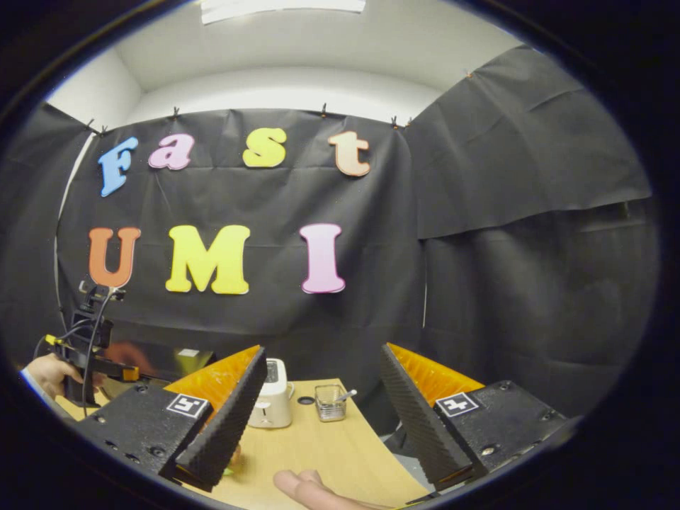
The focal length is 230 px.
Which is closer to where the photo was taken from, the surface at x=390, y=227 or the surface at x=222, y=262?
surface at x=222, y=262
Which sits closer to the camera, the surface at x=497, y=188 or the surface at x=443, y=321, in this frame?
surface at x=497, y=188
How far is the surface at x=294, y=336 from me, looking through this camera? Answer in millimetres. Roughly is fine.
830
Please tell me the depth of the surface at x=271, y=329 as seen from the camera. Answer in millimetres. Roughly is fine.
811
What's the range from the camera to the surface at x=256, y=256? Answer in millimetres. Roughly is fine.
836
